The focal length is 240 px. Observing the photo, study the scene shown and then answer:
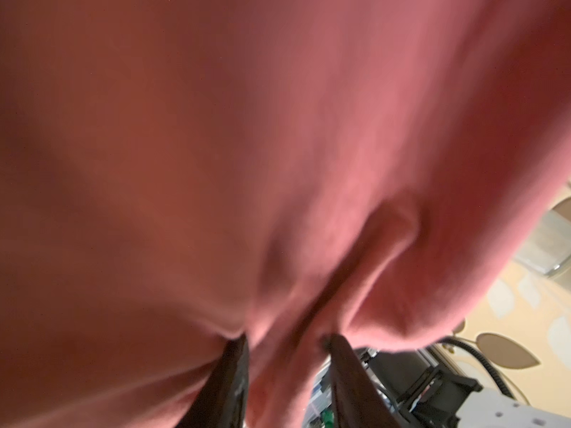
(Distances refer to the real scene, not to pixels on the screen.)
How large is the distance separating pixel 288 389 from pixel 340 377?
0.138ft

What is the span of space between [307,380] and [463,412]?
278 mm

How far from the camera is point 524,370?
453 millimetres

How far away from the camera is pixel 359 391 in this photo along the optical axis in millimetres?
65

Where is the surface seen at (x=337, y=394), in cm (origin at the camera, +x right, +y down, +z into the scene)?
(1.8, 5.8, 8.2)

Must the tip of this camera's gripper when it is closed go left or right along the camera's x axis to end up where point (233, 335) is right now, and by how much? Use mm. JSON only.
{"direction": "left", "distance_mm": 20}

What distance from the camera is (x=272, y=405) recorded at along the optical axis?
0.109m

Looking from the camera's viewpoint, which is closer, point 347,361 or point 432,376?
point 347,361

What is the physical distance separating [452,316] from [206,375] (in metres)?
0.103

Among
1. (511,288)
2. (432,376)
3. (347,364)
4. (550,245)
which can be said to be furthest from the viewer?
(511,288)

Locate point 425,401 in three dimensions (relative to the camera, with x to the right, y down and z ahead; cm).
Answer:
(17.5, 21.8, 29.6)

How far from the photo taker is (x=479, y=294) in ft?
0.315

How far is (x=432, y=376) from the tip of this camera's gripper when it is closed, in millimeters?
318

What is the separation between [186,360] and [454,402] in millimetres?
338

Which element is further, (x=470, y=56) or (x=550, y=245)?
(x=550, y=245)

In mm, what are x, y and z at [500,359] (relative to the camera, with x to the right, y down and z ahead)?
(438, 276, 477)

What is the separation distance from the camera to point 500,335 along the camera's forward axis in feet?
1.544

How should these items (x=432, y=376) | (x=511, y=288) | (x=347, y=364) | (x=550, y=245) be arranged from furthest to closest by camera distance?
(x=511, y=288), (x=432, y=376), (x=550, y=245), (x=347, y=364)

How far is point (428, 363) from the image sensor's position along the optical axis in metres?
0.316

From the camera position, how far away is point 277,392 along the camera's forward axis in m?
0.109

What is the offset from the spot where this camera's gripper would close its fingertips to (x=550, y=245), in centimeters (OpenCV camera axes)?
(25.3, -2.3, 13.0)

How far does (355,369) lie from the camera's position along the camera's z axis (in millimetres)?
73

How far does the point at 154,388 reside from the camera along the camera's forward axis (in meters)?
0.083

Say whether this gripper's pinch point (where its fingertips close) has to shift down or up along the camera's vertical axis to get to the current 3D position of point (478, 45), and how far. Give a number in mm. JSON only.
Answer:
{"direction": "up", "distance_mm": 82}

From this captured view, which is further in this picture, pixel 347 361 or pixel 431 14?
pixel 347 361

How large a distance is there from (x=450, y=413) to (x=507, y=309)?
31.0 cm
